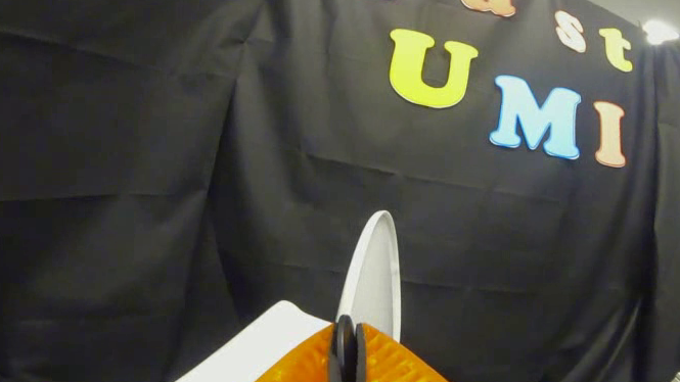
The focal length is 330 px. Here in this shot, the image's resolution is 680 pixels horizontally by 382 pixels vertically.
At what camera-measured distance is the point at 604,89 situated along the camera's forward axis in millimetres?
1012

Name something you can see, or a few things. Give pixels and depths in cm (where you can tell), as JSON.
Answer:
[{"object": "white tank", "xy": [233, 370], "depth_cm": 29.5}, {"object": "white toilet lid", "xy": [375, 269]}]

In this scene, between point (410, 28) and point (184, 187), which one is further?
point (410, 28)

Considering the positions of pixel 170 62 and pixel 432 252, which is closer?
pixel 170 62

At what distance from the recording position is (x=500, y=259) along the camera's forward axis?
1.037m

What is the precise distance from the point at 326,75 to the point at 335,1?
361 mm

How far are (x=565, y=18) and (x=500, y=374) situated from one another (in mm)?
1769

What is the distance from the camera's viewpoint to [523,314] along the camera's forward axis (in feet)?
3.372

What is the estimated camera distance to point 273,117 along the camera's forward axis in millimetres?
1035

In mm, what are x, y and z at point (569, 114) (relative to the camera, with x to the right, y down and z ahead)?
(865, -335, 1030)

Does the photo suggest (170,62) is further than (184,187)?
No

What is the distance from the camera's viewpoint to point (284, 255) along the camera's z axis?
103.1 cm

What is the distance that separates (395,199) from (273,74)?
619mm

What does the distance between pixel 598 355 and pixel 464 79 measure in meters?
1.411

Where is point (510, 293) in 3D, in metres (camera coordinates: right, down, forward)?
(0.602, 0.422, 1.031)

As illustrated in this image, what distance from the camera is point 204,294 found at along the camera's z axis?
0.963 metres

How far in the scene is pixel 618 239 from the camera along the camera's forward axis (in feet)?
3.250

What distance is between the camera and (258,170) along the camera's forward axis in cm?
101.3
